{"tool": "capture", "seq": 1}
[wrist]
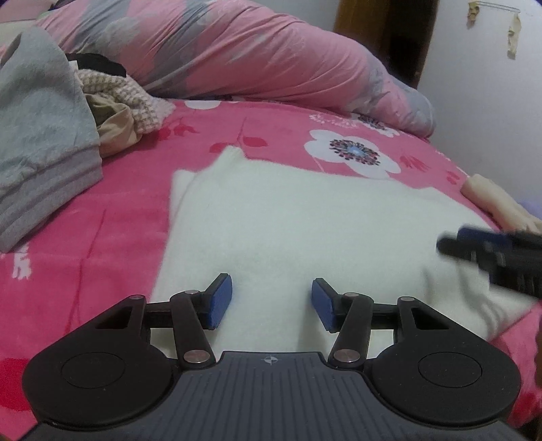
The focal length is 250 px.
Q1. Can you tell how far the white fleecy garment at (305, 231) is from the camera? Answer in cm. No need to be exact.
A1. 21 cm

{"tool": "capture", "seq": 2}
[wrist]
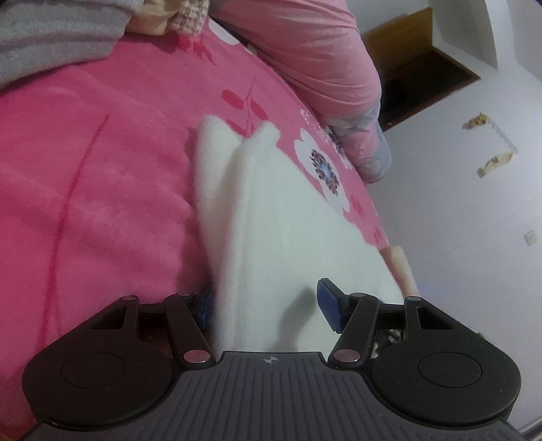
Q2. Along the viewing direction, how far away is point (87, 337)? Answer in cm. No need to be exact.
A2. 6 cm

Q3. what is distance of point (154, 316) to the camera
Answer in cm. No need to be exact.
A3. 9 cm

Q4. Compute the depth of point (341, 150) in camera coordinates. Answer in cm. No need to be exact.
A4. 101 cm

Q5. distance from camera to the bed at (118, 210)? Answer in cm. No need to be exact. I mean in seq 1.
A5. 23 cm

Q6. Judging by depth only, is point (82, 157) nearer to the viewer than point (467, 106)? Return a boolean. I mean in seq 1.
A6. true

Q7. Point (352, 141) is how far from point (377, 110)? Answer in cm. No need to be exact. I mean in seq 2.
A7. 18 cm

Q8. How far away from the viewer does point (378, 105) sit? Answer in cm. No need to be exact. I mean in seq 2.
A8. 88 cm

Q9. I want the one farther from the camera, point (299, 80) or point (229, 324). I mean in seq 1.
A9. point (299, 80)

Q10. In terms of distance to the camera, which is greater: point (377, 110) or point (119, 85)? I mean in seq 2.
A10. point (377, 110)

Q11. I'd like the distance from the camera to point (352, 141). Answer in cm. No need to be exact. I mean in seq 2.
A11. 96 cm

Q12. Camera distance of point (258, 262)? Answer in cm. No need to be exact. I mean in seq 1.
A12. 17 cm

